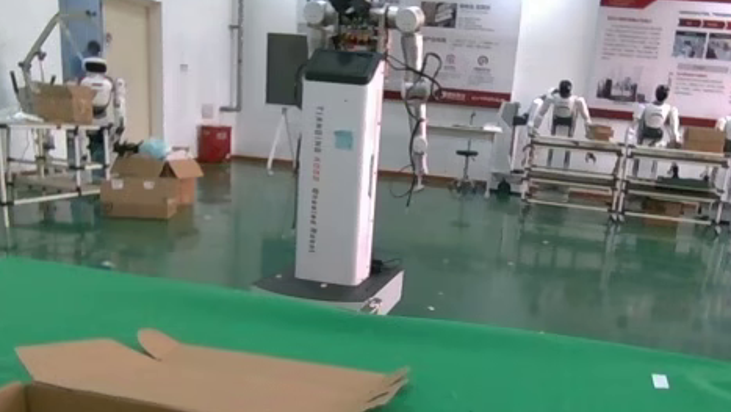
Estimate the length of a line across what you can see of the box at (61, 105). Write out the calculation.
Actual size ~ 29.9 cm
Opposite edges: (61, 124), (63, 85)
Size in the image = sqrt((63 - 61)**2 + (124 - 85)**2) = 39 px
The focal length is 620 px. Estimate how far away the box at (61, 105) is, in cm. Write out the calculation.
Distance = focal length * actual size / size in the image = 620 * 29.9 / 39 = 475.3 cm
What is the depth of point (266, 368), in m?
0.65
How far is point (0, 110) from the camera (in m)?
4.88
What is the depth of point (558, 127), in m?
6.02
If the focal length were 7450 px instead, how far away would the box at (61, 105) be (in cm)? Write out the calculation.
Distance = focal length * actual size / size in the image = 7450 * 29.9 / 39 = 5711.7 cm
